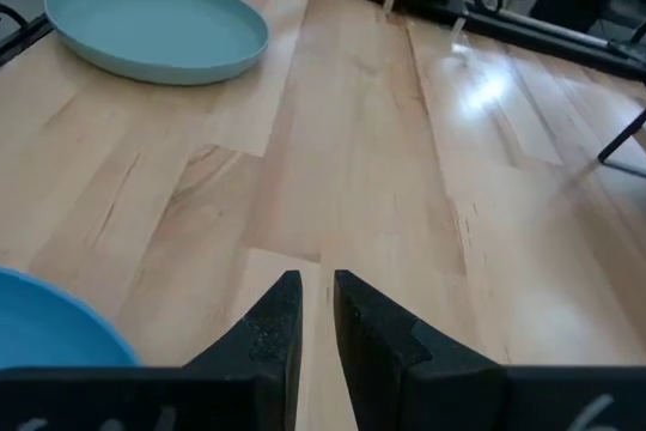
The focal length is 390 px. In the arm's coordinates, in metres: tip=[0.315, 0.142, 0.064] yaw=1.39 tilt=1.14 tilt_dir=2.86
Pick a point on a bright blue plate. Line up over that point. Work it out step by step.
Bright blue plate: pixel (0, 311)
Where the gripper would land: (270, 389)
Error right in the image: about -0.108 m
Error up in the image: about 0.014 m
Image right, in the arm's axes = (cos(yaw), sin(yaw)) = (cos(1.39), sin(1.39)) = (0.180, 0.984)
Image up, in the arm's axes = (-sin(yaw), cos(yaw)) = (-0.984, 0.180)
Move = error right * image right + error up * image up = -0.108 * (0.180, 0.984) + 0.014 * (-0.984, 0.180) = (-0.033, -0.104) m
Target = tip + move = (0.315, 0.142) + (-0.033, -0.104) = (0.282, 0.038) m
Distance to move = sqrt((-0.033)^2 + (-0.104)^2) = 0.109 m
Lined up already (within 0.02 m)? 0.109 >= 0.02, so no
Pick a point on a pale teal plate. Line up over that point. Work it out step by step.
Pale teal plate: pixel (158, 36)
Where the gripper would land: (270, 389)
Error right in the image: about -0.111 m
Error up in the image: about 0.292 m
Image right, in the arm's axes = (cos(yaw), sin(yaw)) = (cos(1.39), sin(1.39)) = (0.180, 0.984)
Image up, in the arm's axes = (-sin(yaw), cos(yaw)) = (-0.984, 0.180)
Move = error right * image right + error up * image up = -0.111 * (0.180, 0.984) + 0.292 * (-0.984, 0.180) = (-0.307, -0.057) m
Target = tip + move = (0.315, 0.142) + (-0.307, -0.057) = (0.008, 0.085) m
Distance to move = sqrt((-0.307)^2 + (-0.057)^2) = 0.312 m
Lined up already (within 0.02 m)? 0.312 >= 0.02, so no
